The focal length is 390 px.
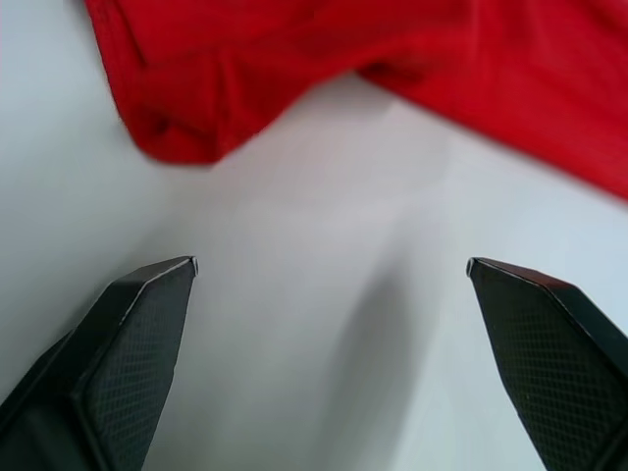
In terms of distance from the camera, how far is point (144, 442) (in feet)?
0.232

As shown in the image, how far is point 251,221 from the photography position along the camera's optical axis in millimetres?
112

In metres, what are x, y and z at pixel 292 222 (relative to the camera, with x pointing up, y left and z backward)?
(0.003, 0.007, -0.117)

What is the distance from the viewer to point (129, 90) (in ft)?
0.355

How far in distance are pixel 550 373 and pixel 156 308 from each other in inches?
2.87

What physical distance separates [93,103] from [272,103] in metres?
0.051

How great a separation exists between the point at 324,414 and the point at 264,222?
0.182 ft

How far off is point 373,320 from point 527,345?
4.8cm

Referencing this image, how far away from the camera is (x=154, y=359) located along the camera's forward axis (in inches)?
2.93

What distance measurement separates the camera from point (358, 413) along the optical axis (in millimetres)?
104

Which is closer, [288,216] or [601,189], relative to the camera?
[288,216]

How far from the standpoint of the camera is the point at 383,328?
11.5 centimetres

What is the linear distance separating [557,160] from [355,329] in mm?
134

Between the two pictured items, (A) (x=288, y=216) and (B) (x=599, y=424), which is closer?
(B) (x=599, y=424)

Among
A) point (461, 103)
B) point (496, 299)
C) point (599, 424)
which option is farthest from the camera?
point (461, 103)

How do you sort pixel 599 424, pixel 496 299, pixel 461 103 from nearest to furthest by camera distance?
pixel 599 424, pixel 496 299, pixel 461 103

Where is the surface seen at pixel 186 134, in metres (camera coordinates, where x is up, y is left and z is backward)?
(0.028, 0.037, -0.110)

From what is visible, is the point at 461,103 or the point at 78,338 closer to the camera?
the point at 78,338

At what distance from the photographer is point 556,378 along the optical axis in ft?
0.212

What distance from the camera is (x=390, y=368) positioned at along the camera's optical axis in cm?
11.1

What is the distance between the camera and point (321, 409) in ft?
0.334

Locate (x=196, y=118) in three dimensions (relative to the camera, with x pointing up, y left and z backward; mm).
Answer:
(32, 33, -107)
